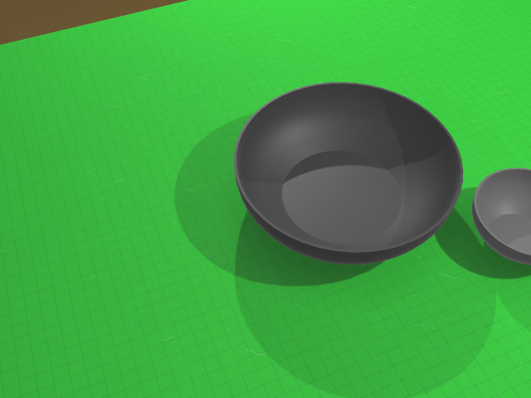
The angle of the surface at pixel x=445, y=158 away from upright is 17 deg.
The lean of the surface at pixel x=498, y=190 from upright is 34 deg.
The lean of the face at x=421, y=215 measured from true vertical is 55 deg.
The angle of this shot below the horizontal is 52 deg.
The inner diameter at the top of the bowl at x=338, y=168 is 18.2 cm.
